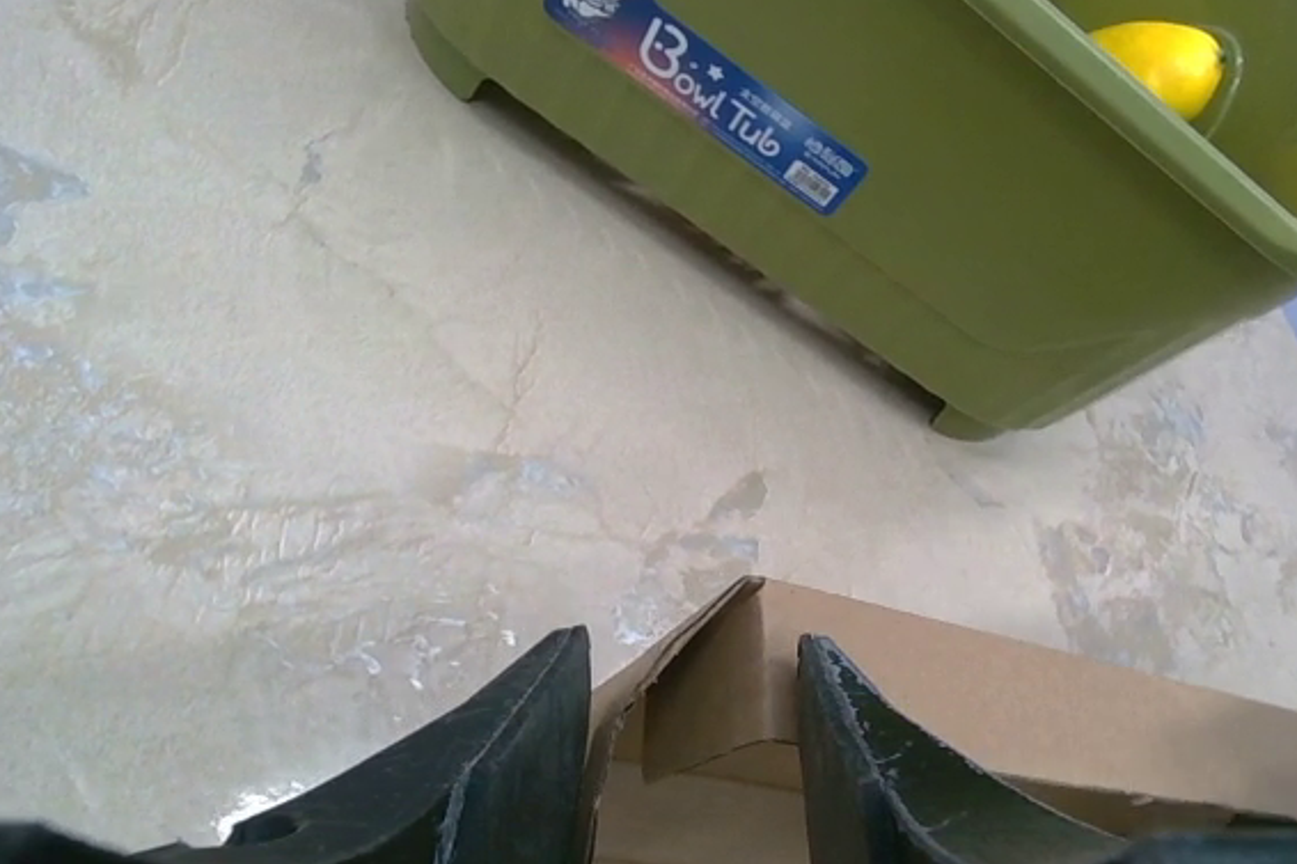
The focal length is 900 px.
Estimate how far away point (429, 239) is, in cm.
31.4
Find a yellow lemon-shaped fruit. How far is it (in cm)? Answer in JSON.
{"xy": [1176, 60], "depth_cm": 41.0}
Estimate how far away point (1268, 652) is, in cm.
46.9
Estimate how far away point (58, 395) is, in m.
0.235
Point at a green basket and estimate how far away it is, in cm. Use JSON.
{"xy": [1039, 237], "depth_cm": 29.9}
